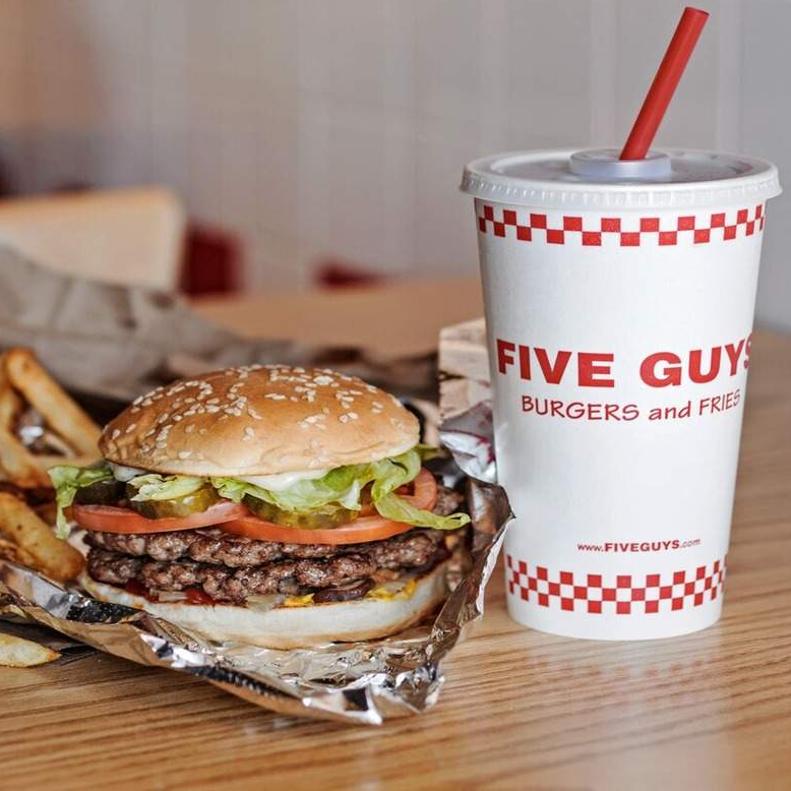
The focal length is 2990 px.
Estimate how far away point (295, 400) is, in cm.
95.0
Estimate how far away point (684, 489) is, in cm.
92.4
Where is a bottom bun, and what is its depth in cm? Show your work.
Pixel: (293, 619)
Opposite edges: (89, 592), (441, 600)
Apparent size = sqrt((441 - 89)^2 + (600 - 592)^2) = 352 px
Physical size: about 10.9 cm
Distance from the camera = focal length * physical size / apparent size = 2990 * 10.9 / 352 = 92.6 cm
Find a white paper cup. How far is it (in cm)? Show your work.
Pixel: (619, 377)
Opposite edges: (615, 150), (615, 635)
Apparent size = 635 - 150 = 485 px
Physical size: about 14.9 cm
Distance from the camera = focal length * physical size / apparent size = 2990 * 14.9 / 485 = 91.9 cm
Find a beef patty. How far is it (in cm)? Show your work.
Pixel: (261, 561)
Opposite edges: (85, 568), (449, 549)
Apparent size = sqrt((449 - 85)^2 + (568 - 549)^2) = 364 px
Physical size: about 11.3 cm
Distance from the camera = focal length * physical size / apparent size = 2990 * 11.3 / 364 = 92.8 cm
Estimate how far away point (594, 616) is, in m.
0.93
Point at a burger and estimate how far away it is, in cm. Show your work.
Pixel: (265, 510)
Opposite edges: (59, 491), (461, 526)
Apparent size = sqrt((461 - 59)^2 + (526 - 491)^2) = 404 px
Physical size: about 12.7 cm
Distance from the camera = focal length * physical size / apparent size = 2990 * 12.7 / 404 = 94.0 cm
